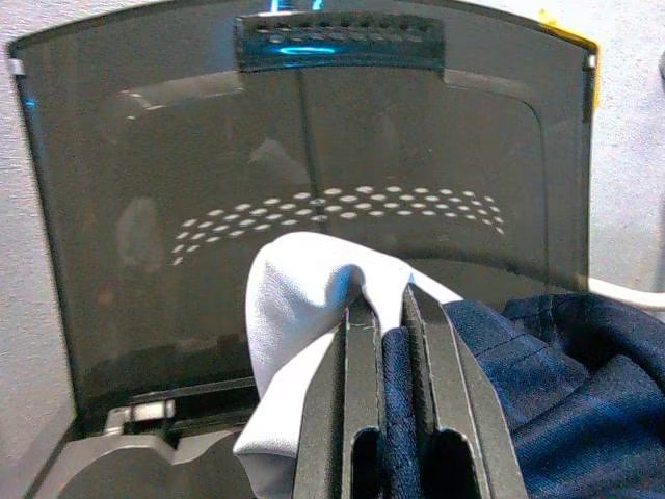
Seen from the camera, the surface at [148, 438] lies at a depth of 28.3 cm.
The direct distance between the surface at [148, 438] and the raised washer lid at pixel [302, 198] works out to 19.6 cm.
The estimated depth of the raised washer lid at pixel [302, 198] from the camera is 31.7 cm.
The surface at [204, 305] and the surface at [371, 330] sit about 26.3 cm from each other.
The surface at [204, 305] sits 32.1 cm from the camera.
The image puts the surface at [371, 330] at a depth of 8.2 cm.
